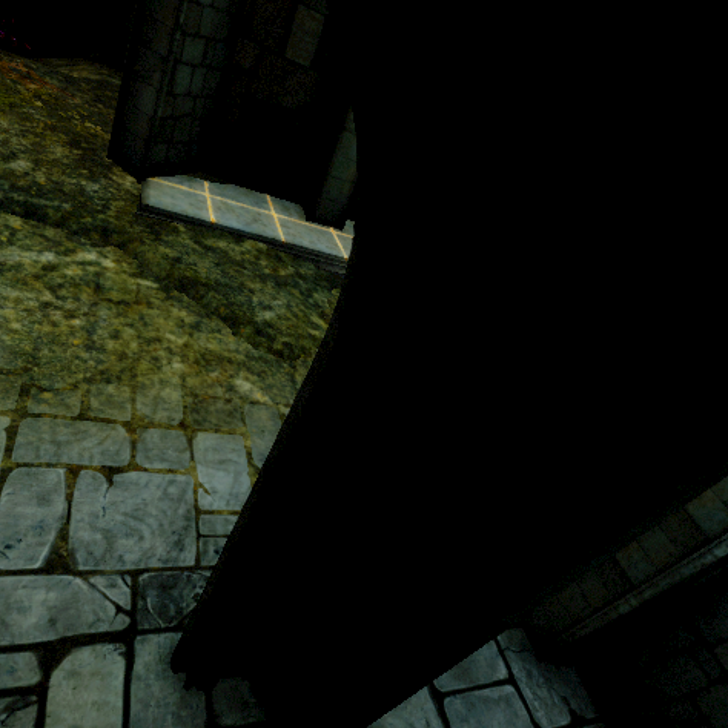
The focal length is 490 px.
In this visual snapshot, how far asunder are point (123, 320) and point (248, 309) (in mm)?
1544

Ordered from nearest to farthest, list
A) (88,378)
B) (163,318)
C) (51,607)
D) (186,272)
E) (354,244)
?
(354,244) < (51,607) < (88,378) < (163,318) < (186,272)

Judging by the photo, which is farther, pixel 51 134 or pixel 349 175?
pixel 349 175

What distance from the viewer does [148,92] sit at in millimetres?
6916

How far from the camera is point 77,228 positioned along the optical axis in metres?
6.13

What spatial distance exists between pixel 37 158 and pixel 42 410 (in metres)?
4.54

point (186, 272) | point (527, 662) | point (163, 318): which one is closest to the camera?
point (527, 662)

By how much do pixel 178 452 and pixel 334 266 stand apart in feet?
16.0

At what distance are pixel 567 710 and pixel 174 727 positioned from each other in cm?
318

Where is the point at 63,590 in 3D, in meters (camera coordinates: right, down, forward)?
(-1.99, 1.49, 3.00)

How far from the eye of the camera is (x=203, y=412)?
4.75 m

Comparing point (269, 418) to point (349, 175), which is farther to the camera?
point (349, 175)

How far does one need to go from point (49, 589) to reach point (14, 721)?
29.6 inches

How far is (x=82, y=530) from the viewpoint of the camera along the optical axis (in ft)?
11.0

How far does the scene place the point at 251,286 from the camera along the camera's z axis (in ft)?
22.0

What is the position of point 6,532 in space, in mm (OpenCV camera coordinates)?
(-2453, 1149, 3120)

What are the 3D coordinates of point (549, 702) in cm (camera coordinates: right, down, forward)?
(152, 281, 396)

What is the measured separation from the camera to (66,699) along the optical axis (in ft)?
8.47

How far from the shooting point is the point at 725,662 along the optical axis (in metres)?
3.44

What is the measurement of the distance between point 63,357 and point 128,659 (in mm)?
2881

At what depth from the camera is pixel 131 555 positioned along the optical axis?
337 cm

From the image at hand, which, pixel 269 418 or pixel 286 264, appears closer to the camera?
pixel 269 418

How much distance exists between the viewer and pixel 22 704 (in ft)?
8.15
